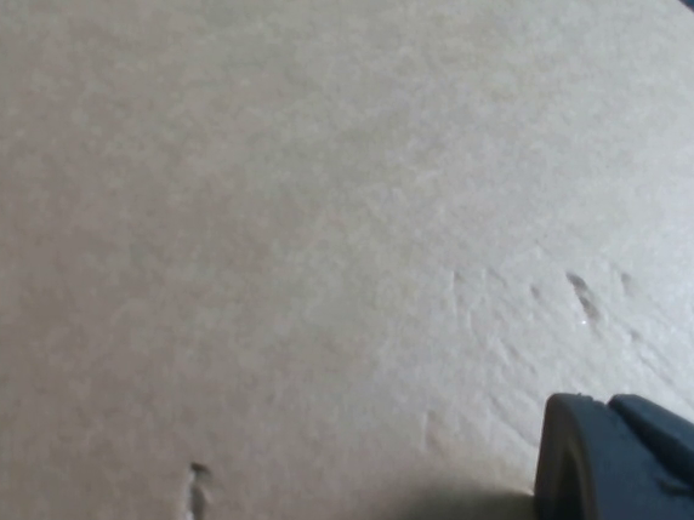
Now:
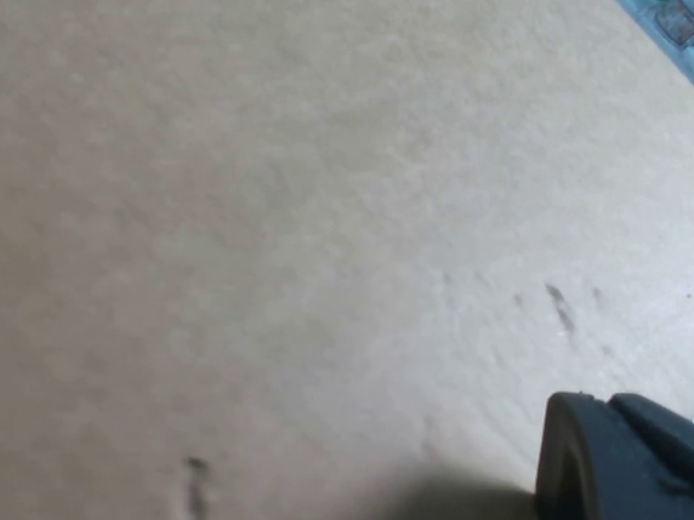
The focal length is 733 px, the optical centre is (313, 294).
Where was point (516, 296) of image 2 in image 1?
[533, 289]
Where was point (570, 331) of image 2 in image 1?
[594, 318]
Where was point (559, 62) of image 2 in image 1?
[587, 48]
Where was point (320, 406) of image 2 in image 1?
[326, 408]
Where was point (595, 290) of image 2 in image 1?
[622, 275]
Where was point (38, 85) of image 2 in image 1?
[62, 142]
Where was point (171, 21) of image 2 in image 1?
[184, 66]
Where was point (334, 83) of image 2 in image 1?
[343, 102]
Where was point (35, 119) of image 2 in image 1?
[60, 173]
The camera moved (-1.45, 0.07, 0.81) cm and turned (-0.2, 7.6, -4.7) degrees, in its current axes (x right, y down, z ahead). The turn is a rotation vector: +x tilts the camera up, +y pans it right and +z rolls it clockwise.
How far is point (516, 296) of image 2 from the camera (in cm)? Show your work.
Match in image 1: (533, 289)
Lens distortion: small
With the camera's turn undone = (533, 289) rotated by (0.2, -7.6, 4.7) degrees = (430, 300)
Disparity in x = 430 - 516 = -86 px
Pixels from centre = 430 - 313 = 117 px
Depth = (focal length * move right - pixels from centre * move ahead) / disparity = (733 * (-1.45) - 117 * 0.81) / (-86) = (-1062.85 - 94.77) / (-86) = -1157.62 / (-86) = 13.5 cm
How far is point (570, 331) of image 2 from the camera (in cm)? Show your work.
Match in image 1: (594, 318)
Lens distortion: small
With the camera's turn undone = (594, 318) rotated by (0.2, -7.6, 4.7) degrees = (485, 333)
Disparity in x = 485 - 570 = -85 px
Pixels from centre = 485 - 313 = 172 px
Depth = (focal length * move right - pixels from centre * move ahead) / disparity = (733 * (-1.45) - 172 * 0.81) / (-85) = (-1062.85 - 139.32) / (-85) = -1202.17 / (-85) = 14.1 cm
